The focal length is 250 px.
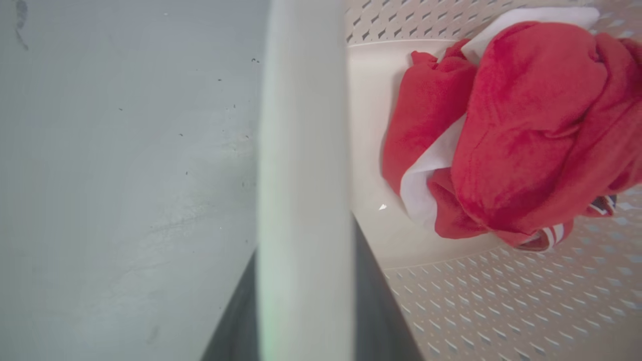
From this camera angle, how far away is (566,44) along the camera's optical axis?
0.142 m

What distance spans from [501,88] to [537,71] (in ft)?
0.080

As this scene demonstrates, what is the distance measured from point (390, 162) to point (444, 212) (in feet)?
0.201

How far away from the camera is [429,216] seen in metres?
0.217

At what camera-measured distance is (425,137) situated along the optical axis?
7.56 inches

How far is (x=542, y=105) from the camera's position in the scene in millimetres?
148

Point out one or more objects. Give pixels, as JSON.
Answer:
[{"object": "blurred white handle", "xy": [306, 125]}]

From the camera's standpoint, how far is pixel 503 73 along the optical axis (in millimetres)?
150

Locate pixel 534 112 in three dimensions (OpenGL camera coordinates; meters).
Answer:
(0.134, 0.038, -0.150)

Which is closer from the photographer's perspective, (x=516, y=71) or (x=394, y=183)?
(x=516, y=71)

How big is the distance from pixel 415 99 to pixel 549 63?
8.2 centimetres

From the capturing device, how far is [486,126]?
0.494ft

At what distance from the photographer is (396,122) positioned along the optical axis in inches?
8.11

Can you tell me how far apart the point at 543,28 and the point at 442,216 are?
0.481 feet

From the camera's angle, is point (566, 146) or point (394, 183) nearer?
point (566, 146)

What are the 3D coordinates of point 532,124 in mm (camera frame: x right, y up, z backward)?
(133, 31, -151)

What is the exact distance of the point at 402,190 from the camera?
0.205 m
